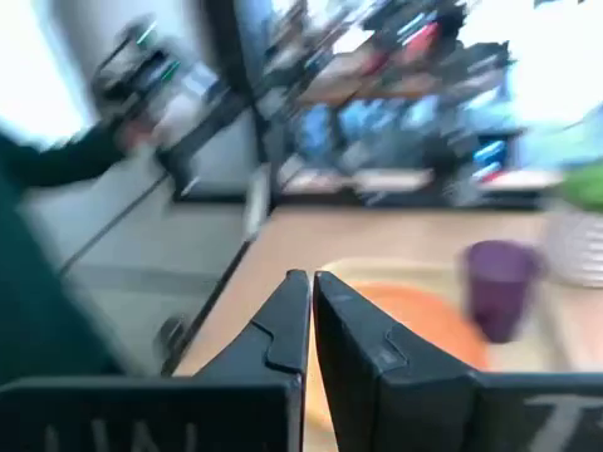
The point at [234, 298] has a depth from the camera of 0.731m.
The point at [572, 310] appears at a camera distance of 0.612m.
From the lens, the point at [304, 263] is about 0.795m away.
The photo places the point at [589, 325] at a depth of 0.584m.
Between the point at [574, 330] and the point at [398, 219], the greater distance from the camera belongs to the point at [398, 219].
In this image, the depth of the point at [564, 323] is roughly 0.592m.
